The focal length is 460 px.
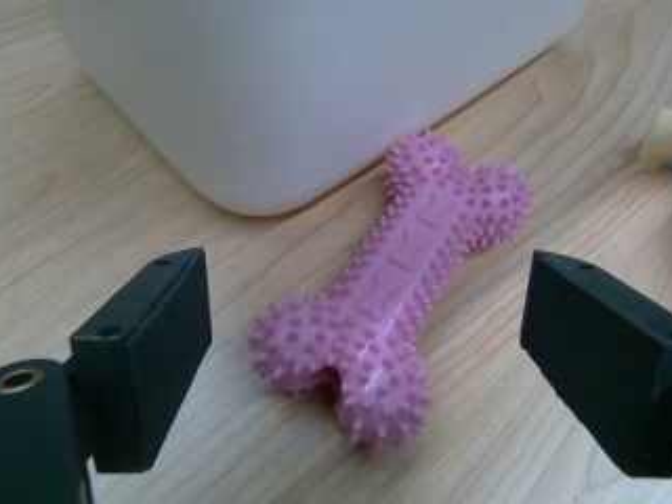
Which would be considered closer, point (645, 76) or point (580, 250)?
point (580, 250)

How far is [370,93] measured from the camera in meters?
0.15

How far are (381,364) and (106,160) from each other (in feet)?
0.51

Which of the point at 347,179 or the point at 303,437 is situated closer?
the point at 303,437

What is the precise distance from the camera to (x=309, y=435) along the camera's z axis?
0.14 metres

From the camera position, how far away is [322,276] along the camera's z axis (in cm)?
17.7

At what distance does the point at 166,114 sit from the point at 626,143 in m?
0.21

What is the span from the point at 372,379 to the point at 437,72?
0.389ft

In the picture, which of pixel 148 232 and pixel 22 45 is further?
pixel 22 45

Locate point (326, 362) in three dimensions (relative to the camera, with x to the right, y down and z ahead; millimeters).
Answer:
(-3, 32, 130)

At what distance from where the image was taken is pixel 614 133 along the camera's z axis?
0.23 meters

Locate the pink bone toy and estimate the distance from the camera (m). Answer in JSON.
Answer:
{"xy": [393, 288], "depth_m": 0.143}

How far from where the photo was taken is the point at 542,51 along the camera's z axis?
0.24 metres

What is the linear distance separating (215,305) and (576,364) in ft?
0.40

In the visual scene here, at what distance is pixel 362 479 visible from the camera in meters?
0.14

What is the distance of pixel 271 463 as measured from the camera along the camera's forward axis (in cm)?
14.0

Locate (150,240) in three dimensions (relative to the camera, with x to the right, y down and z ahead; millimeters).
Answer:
(-74, -5, 180)

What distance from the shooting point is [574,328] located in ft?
0.27
